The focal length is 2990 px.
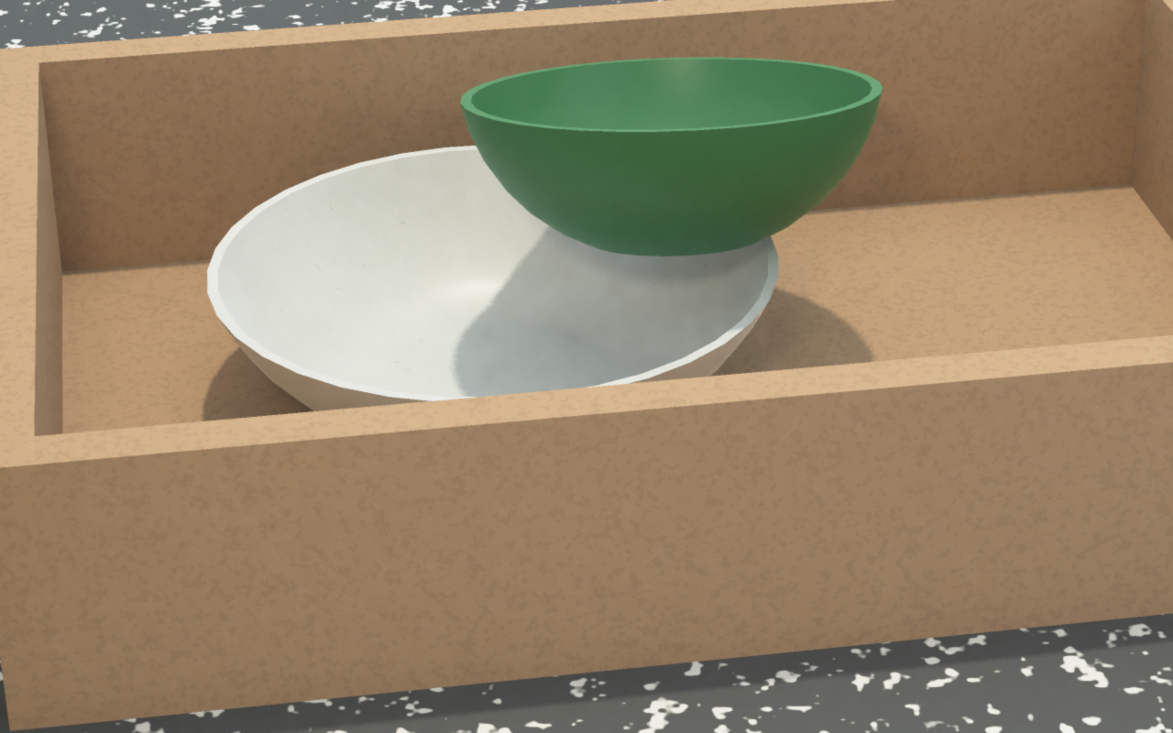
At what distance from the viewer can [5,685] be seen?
732 millimetres

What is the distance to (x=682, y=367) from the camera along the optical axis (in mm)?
806

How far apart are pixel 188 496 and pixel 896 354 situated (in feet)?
0.87

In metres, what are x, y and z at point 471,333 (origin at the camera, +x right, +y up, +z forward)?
(-0.035, 0.010, 0.903)

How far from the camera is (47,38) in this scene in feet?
3.71

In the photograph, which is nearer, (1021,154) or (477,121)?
(477,121)

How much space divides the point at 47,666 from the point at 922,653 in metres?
0.22

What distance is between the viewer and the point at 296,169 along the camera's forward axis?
94.8cm

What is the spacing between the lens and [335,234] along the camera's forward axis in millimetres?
912

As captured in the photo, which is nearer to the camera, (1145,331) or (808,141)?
(808,141)

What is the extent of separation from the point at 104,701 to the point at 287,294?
0.19 meters

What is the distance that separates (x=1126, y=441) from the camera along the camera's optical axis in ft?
2.46

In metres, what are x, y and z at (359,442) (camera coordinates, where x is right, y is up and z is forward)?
(-0.054, -0.018, 0.715)

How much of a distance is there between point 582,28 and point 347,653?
27.2 cm

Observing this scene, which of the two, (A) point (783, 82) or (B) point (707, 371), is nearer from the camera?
(B) point (707, 371)

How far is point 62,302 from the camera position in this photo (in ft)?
3.06

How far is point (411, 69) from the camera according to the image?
938 mm
